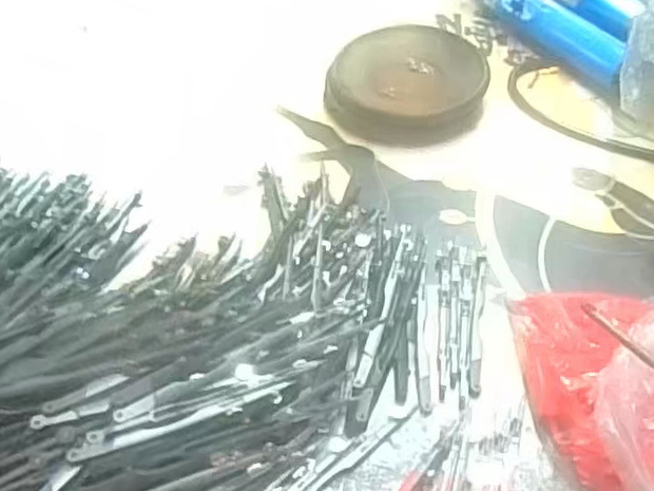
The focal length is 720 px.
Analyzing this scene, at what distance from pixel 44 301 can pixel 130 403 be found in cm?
10.6

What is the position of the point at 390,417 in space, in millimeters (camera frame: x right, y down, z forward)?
(34, 91, 378)

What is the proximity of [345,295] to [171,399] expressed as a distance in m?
0.108

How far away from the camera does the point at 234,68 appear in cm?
57.7

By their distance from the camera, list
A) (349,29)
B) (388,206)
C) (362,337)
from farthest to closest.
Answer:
(349,29), (388,206), (362,337)

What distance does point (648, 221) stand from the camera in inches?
18.41

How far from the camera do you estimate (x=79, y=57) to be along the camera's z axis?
23.28 inches

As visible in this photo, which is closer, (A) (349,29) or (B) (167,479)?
(B) (167,479)

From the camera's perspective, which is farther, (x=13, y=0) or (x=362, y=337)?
(x=13, y=0)

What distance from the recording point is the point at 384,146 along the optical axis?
523 mm

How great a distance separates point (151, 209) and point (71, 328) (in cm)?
11.5

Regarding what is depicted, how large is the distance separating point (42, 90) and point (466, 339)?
367mm

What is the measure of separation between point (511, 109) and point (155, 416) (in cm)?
34.8

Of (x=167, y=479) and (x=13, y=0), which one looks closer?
(x=167, y=479)

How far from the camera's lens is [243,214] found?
1.565 ft

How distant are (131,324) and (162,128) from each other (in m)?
0.201

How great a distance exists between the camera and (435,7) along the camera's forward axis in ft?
2.078

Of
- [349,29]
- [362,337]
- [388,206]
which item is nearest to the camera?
[362,337]

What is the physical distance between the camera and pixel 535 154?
20.17 inches

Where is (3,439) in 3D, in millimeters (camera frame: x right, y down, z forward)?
(-148, 90, 352)

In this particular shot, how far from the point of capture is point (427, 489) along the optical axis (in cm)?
35.0

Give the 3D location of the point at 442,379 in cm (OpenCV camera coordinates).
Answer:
(6.3, 7.4, 39.1)

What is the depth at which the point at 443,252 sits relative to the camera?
17.67 inches
